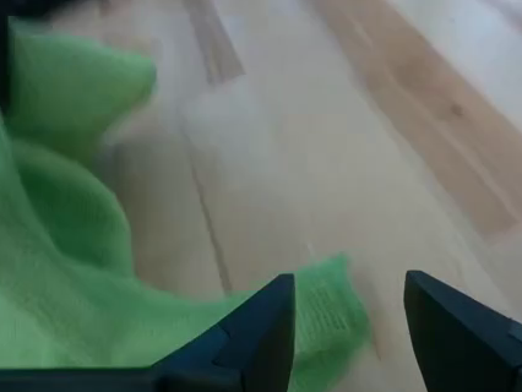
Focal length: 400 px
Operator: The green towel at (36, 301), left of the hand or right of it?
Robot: Left
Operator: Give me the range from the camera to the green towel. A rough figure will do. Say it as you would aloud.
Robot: Twelve centimetres
